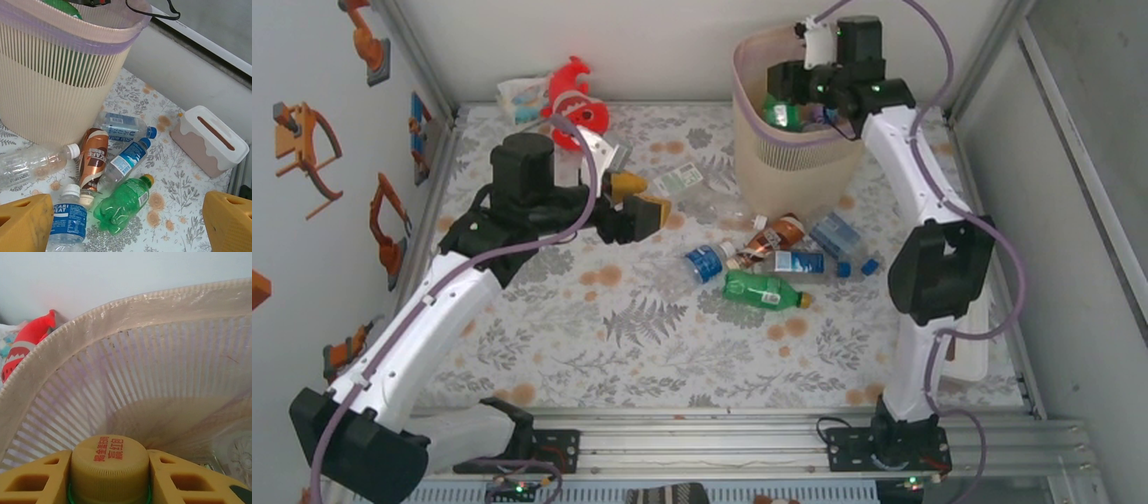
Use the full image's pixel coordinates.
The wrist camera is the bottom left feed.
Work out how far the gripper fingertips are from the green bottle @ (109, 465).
Roughly 0.021m.
